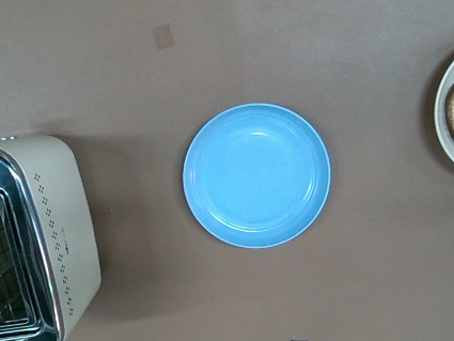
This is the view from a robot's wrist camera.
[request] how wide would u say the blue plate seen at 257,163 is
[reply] The blue plate seen at 257,163: about 20.0 cm.
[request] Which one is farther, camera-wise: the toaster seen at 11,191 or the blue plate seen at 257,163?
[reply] That's the blue plate.
